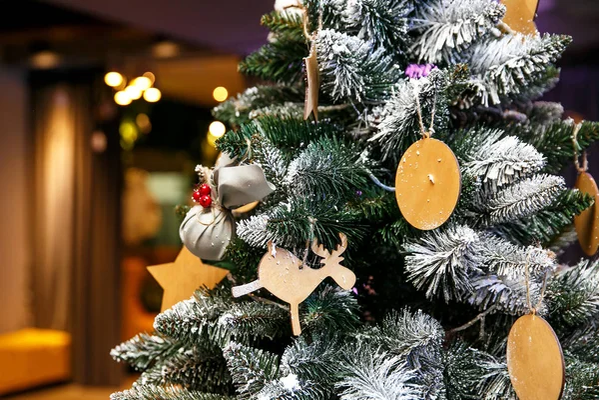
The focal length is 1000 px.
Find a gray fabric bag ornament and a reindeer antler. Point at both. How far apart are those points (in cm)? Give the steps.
Gray fabric bag ornament: pixel (220, 215), depth ≈ 110.8 cm
Reindeer antler: pixel (325, 252), depth ≈ 103.2 cm
Difference across the image ≈ 12.2 cm
Depth difference = 110.8 - 103.2 = 7.6 cm
Distance = √(difference across the image² + depth difference²) = √(12.2² + 7.6²) = 14.4 cm
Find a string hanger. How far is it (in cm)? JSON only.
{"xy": [528, 286], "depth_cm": 99.6}
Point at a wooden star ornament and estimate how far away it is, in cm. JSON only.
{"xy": [185, 277], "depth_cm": 119.7}
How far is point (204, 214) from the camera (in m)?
1.12
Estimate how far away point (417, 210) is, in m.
1.01
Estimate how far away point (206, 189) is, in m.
1.12
